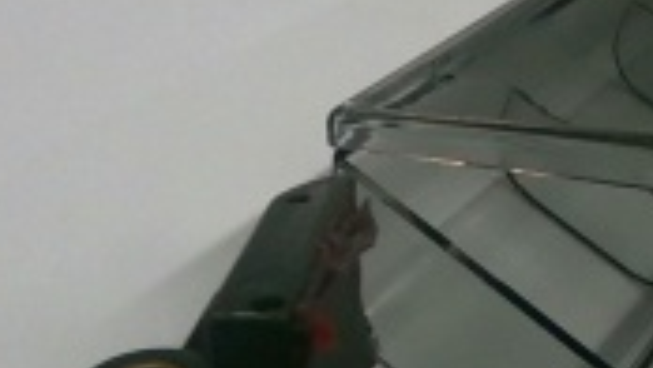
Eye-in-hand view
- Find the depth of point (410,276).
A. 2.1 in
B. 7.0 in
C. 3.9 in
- B
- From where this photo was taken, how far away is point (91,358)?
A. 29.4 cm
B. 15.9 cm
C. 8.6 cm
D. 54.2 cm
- B
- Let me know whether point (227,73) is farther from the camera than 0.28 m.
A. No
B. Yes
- A
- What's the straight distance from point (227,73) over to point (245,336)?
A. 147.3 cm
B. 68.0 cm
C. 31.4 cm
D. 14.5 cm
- D
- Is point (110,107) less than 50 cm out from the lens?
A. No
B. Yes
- B
